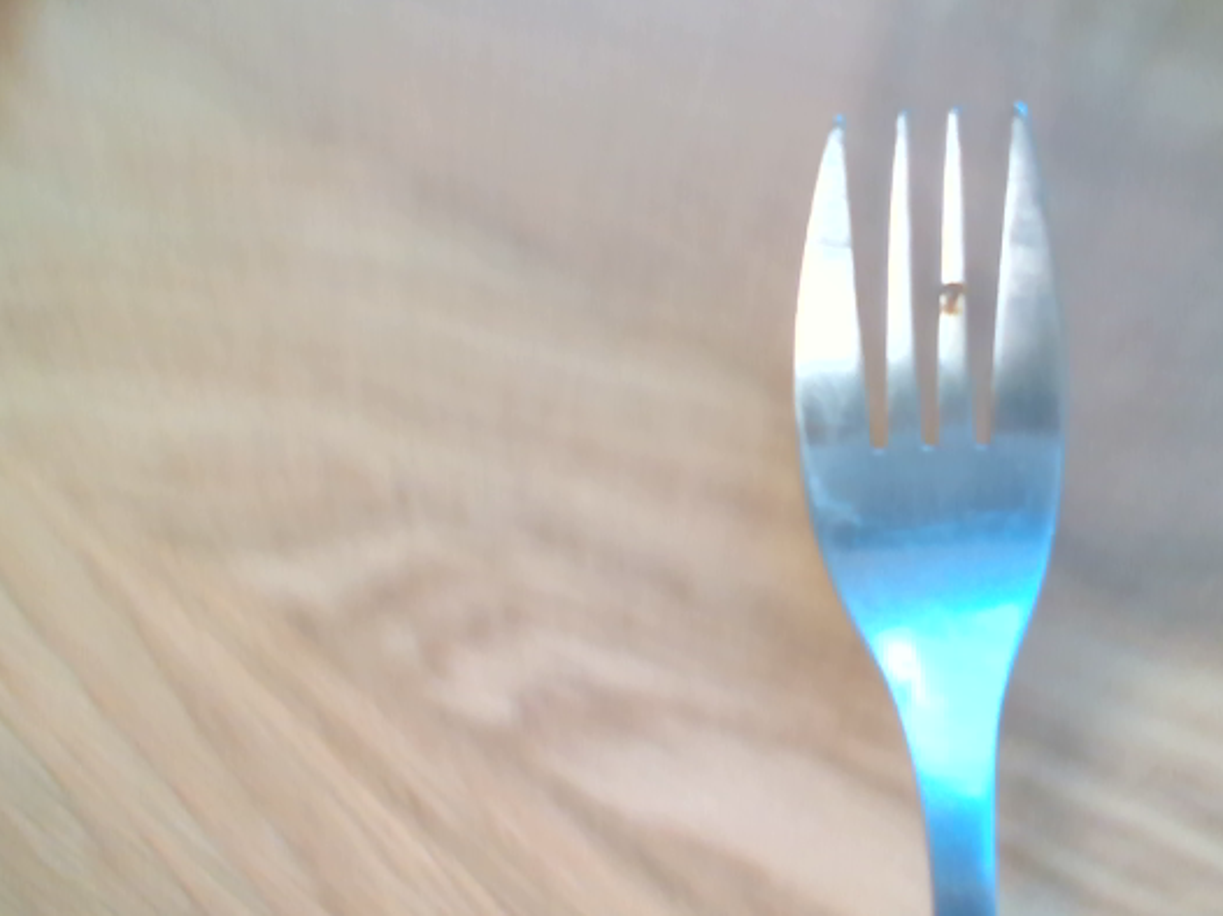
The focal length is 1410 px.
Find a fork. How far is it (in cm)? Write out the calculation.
Location: (931, 531)
Opposite edges: (810, 510), (1056, 510)
Size in pixels = 1056 - 810 = 246 px
Actual size ≈ 2.8 cm
Distance from the camera = focal length · actual size / size in pixels = 1410 · 2.8 / 246 = 16.0 cm
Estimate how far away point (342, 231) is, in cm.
17.6
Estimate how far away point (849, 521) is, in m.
0.16
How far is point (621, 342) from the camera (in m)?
0.17
